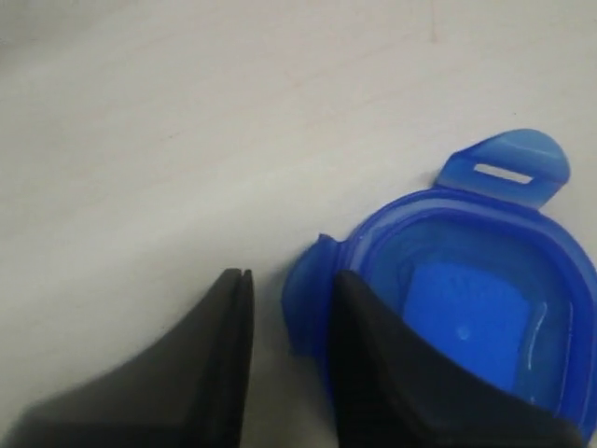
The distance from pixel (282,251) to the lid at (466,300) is 5.6 cm.
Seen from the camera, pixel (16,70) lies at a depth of 14.0 cm.
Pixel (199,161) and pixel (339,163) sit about 4.3 cm from each other.
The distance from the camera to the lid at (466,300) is 13.6 cm.
